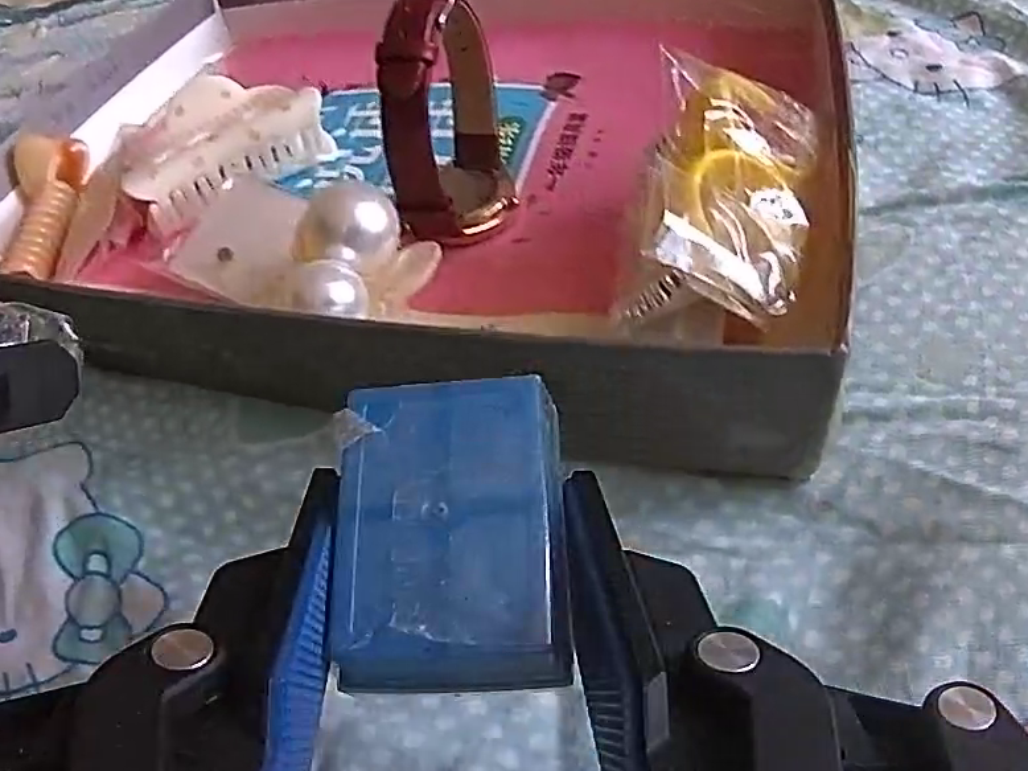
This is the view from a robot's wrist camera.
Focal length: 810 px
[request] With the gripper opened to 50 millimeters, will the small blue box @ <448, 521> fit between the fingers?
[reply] Yes
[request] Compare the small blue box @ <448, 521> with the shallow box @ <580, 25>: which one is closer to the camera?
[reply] The small blue box
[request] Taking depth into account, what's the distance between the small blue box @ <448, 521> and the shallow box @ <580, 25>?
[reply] 11.0 inches
